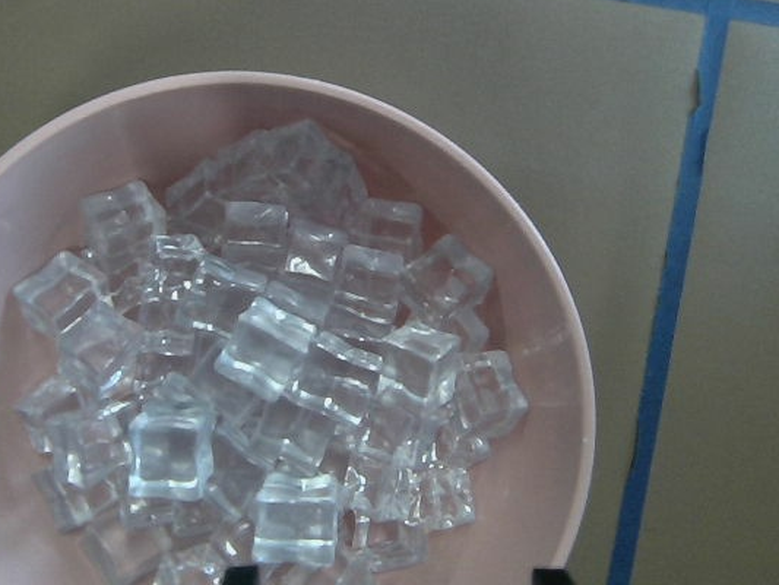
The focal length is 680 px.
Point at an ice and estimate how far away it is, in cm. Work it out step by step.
Position in the image: (294, 508)
Edge pixels: (254, 518), (336, 521)
Apparent span = √((336 − 254)² + (521 − 518)²) = 82 px
Physical span ≈ 2.7 cm
Distance from the camera = focal length × physical span ÷ apparent span = 680 × 2.7 ÷ 82 = 22.4 cm
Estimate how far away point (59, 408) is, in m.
0.23
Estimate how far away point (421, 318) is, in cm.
23.1
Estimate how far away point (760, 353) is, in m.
0.29
